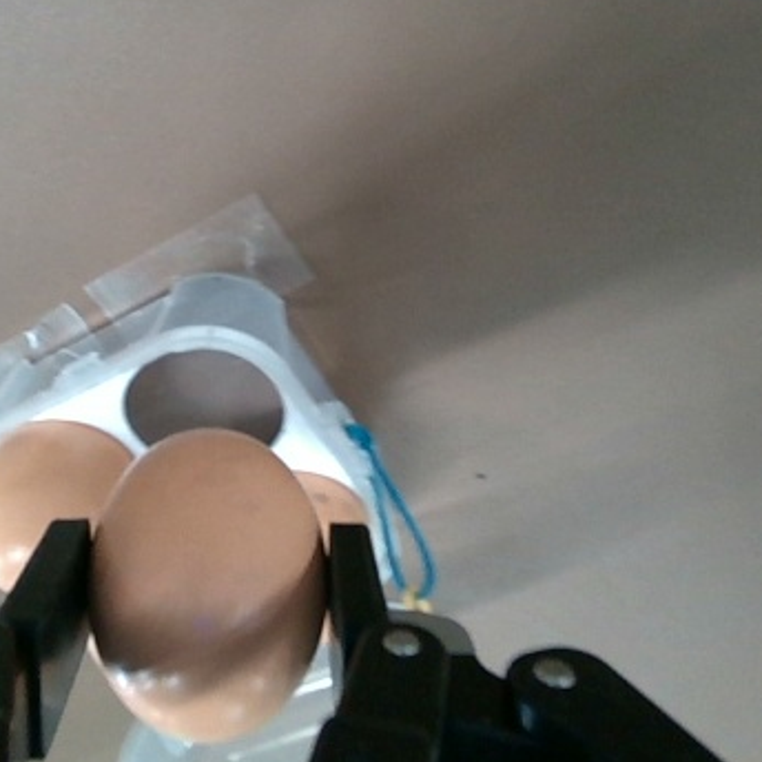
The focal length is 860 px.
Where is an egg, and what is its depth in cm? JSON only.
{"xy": [207, 552], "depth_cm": 14.3}
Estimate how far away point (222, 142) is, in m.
0.22
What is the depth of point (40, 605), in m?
0.13
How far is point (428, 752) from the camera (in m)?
0.09
